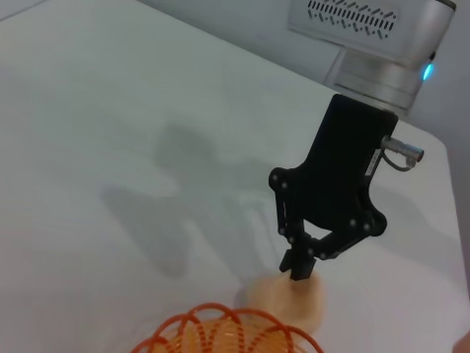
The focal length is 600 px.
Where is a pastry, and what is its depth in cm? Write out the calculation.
Pixel: (286, 299)
Edges: (256, 280), (323, 308)
Size in pixels = √((323 - 256)² + (308 - 280)²) = 73 px
Actual size ≈ 5.5 cm
Distance = focal length · actual size / size in pixels = 600 · 5.5 / 73 = 45.2 cm
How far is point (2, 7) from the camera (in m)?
0.71
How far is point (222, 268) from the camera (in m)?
0.50
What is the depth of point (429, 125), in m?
0.87
